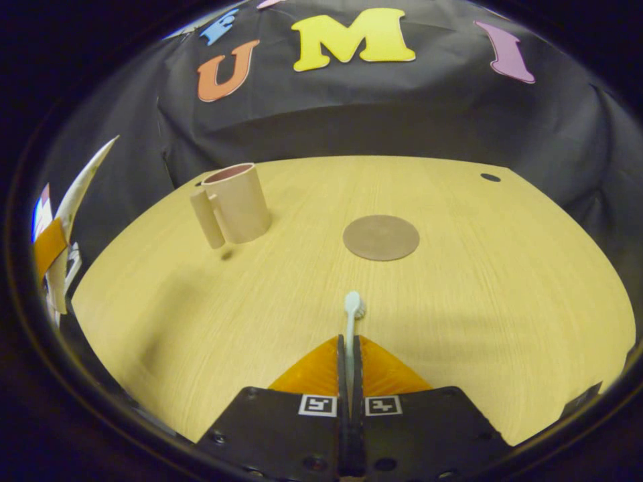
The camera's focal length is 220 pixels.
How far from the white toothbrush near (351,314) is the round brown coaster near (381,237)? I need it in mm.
I'd say 136 millimeters.
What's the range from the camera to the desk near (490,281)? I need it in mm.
Roughly 170 millimeters.
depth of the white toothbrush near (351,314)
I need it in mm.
161 millimeters, roughly.
